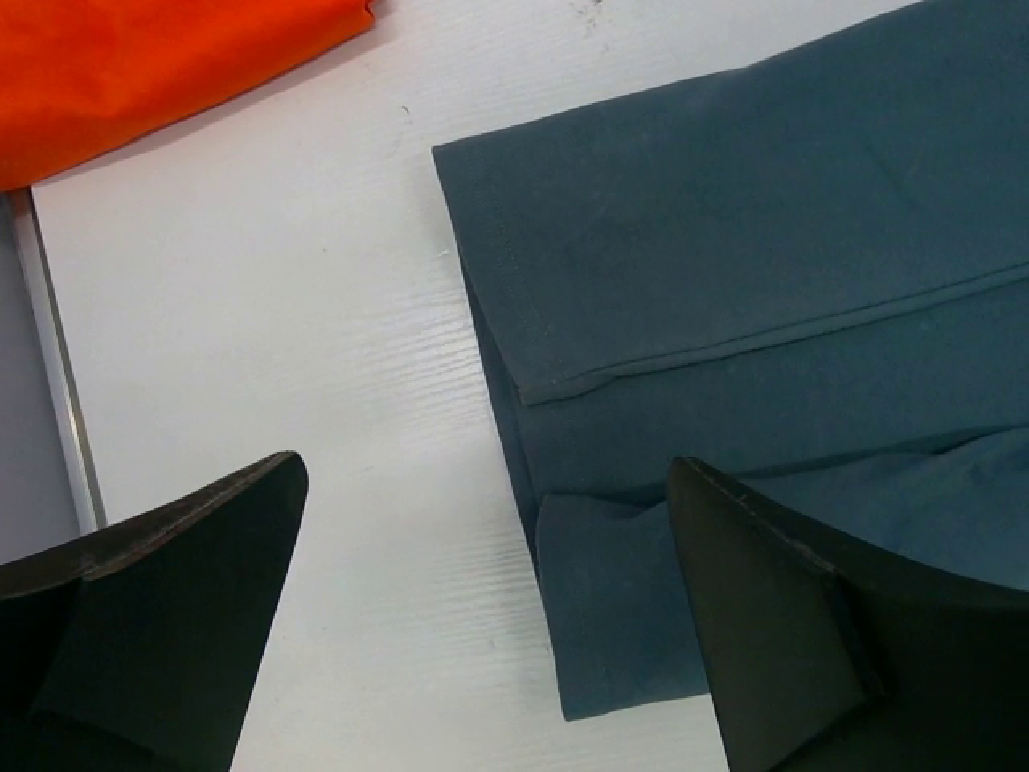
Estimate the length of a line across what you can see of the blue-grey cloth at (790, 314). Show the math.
Physical span ≈ 16.8 cm
Endpoints: (718, 75), (836, 464)
Span in the image = sqrt((836 - 718)^2 + (464 - 75)^2) = 407 px
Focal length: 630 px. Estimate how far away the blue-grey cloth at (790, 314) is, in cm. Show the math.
Distance from the camera = focal length * physical span / span in the image = 630 * 16.8 / 407 = 26.0 cm
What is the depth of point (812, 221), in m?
0.252
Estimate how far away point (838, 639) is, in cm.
7.3
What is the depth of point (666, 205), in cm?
25.8
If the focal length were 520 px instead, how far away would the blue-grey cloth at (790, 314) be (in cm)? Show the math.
Distance from the camera = focal length * physical span / span in the image = 520 * 16.8 / 407 = 21.5 cm
